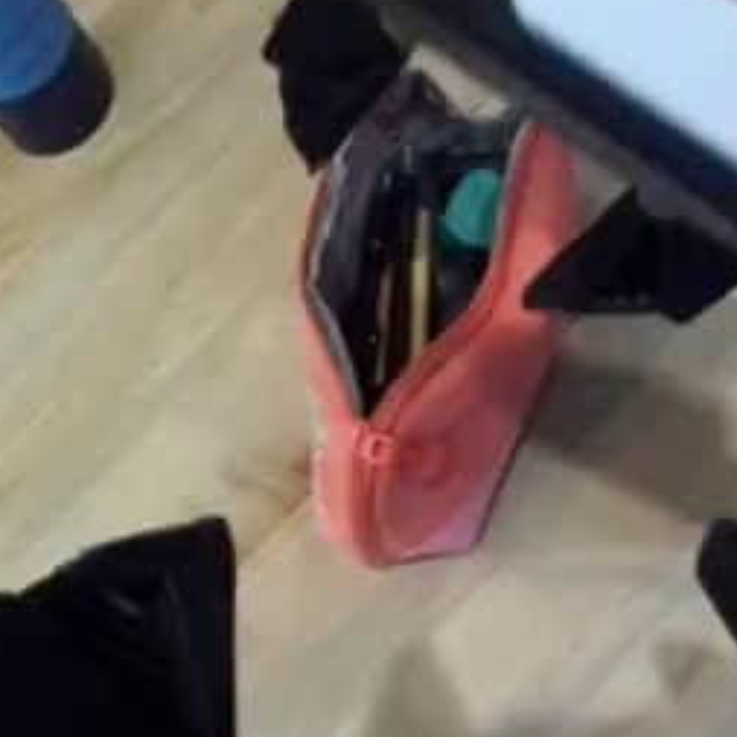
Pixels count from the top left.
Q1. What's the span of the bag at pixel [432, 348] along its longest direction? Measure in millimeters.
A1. 224 millimeters.

